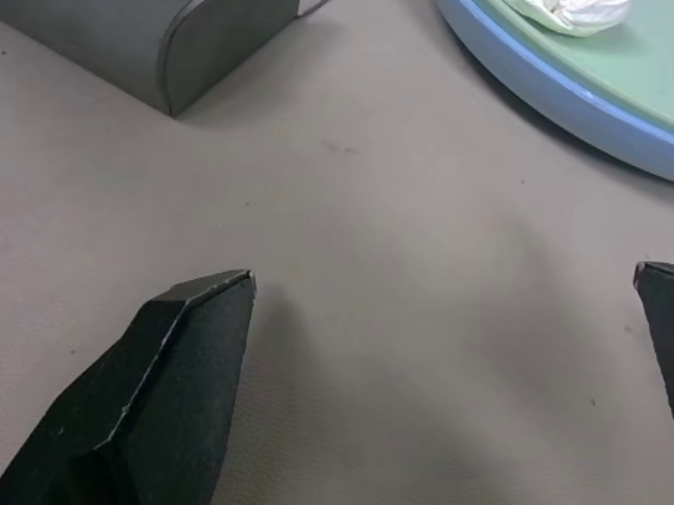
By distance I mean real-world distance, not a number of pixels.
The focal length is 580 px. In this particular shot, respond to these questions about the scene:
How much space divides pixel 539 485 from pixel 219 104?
0.099 metres

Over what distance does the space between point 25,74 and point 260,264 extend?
0.067m

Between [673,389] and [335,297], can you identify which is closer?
[673,389]

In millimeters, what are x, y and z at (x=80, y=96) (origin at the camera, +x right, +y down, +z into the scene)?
(-54, -33, 124)

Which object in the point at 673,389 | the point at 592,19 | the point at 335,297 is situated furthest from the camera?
the point at 592,19

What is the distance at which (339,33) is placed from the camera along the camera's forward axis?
14.7 centimetres

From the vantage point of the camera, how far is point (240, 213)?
0.378 feet

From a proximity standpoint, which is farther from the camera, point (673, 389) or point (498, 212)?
point (498, 212)

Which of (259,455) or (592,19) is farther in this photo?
(592,19)

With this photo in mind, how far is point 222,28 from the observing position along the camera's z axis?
118mm

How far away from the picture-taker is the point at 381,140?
13.1 cm

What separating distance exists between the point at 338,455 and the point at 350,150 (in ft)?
0.212

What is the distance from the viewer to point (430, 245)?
118mm

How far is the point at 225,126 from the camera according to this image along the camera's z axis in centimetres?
12.6

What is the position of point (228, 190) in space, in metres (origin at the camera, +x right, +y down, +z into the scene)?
(-0.022, -0.013, 0.118)

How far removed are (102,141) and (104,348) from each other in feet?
0.146

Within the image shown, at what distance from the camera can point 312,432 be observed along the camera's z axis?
0.096 m

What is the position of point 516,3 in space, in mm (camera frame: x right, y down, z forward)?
(48, -67, 149)

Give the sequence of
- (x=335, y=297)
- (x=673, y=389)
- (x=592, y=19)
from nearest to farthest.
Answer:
(x=673, y=389) < (x=335, y=297) < (x=592, y=19)

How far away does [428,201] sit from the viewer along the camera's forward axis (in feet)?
0.406

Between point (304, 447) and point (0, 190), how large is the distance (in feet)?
0.239

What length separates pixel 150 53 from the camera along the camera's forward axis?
0.109 metres
